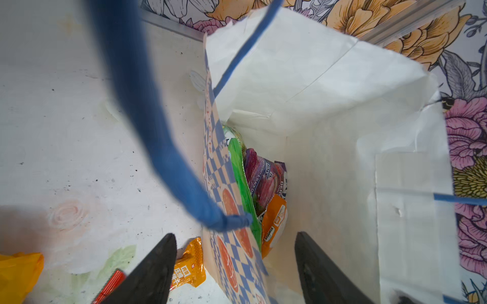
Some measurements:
<question>Nudging the small orange snack packet seen at x=190, y=272 sideways with fingers on its left side in the camera's view: toward the gripper or away from the gripper?</question>
<answer>Toward the gripper.</answer>
<question>If you covered the right half of this photo with your hand, would most of the paper bag seen at x=325, y=100 still be visible?</question>
<answer>No.</answer>
